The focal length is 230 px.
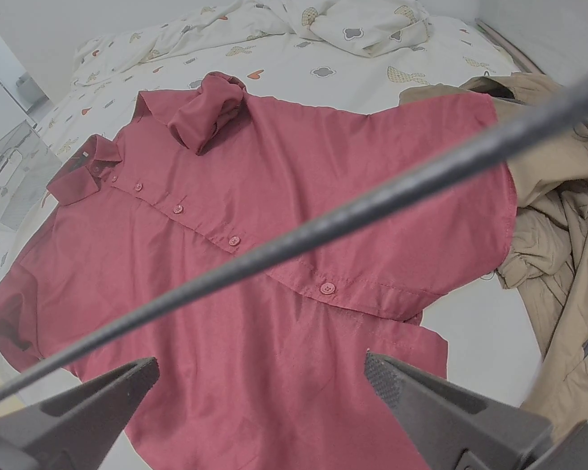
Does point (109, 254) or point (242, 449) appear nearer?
point (242, 449)

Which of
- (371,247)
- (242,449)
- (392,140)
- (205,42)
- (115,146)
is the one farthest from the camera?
(205,42)

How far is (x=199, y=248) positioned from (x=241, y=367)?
12.8 cm

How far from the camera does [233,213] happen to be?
24.6cm

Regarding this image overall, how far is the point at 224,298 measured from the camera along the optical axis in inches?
7.76

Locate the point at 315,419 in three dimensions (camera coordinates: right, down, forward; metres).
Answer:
(0.019, 0.127, 0.134)

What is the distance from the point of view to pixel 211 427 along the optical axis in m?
0.136

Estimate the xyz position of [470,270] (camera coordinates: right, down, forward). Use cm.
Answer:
(14.8, 2.8, 17.0)

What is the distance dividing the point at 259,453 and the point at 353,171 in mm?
271

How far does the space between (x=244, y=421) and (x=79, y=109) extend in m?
1.064

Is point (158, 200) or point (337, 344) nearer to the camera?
point (337, 344)

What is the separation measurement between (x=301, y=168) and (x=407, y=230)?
131 millimetres

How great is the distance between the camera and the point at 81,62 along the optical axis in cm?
73.1

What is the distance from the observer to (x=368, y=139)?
26.9cm

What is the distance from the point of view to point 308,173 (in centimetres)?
25.8

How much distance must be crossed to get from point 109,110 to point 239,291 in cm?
68.6

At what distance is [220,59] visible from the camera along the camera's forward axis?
20.29 inches

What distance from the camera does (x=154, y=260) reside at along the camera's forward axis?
0.228m

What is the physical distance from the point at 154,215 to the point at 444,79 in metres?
0.563

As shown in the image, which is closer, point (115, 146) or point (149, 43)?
point (115, 146)

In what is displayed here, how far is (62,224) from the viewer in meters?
0.271

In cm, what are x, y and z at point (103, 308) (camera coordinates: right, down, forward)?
(-20.7, 7.9, 19.6)

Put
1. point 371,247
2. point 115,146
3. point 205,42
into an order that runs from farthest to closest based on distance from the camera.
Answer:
point 205,42 → point 115,146 → point 371,247
